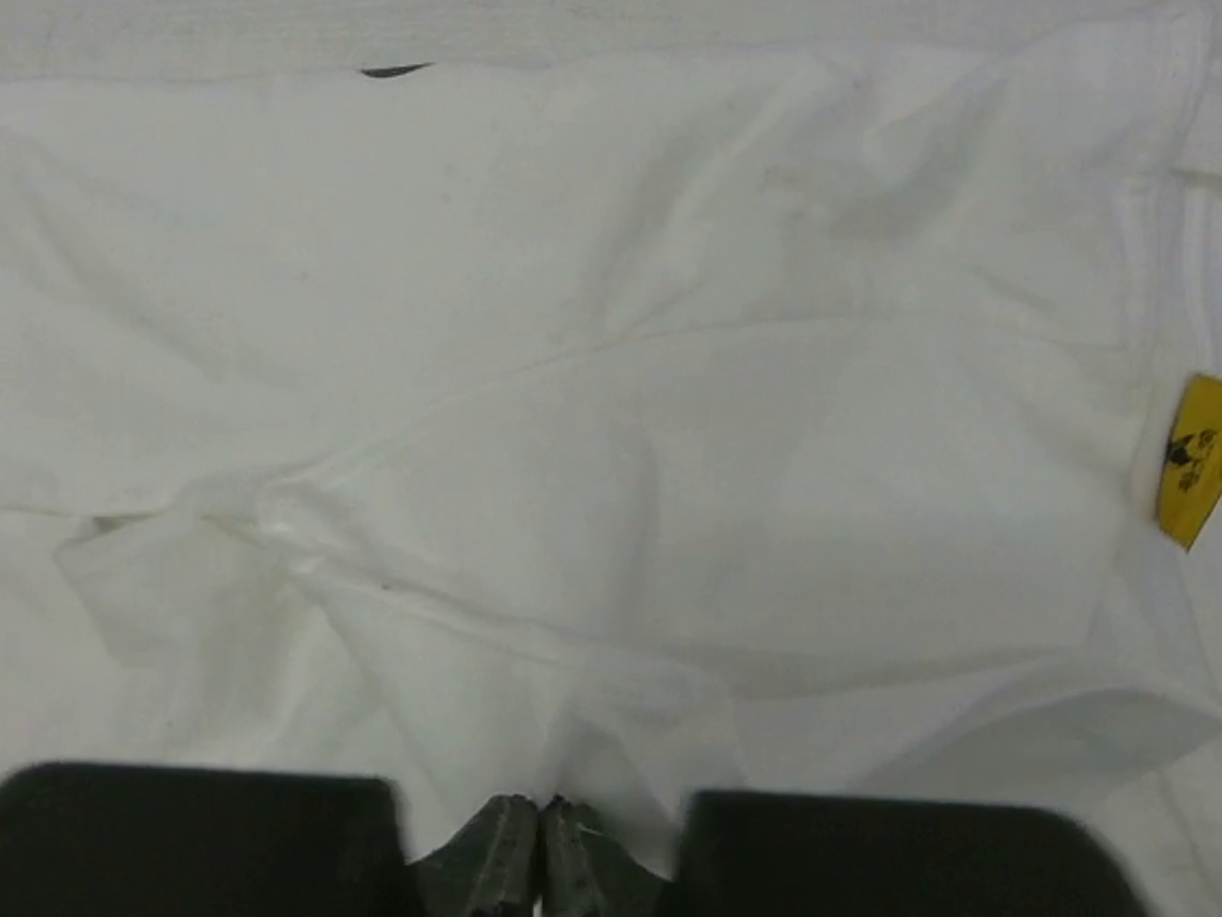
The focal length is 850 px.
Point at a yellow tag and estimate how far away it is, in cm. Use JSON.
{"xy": [1192, 457], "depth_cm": 19.6}
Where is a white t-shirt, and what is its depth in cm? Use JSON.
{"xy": [607, 425], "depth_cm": 20.9}
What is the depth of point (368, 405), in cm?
21.6
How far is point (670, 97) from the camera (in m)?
0.219
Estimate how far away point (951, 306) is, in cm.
21.2
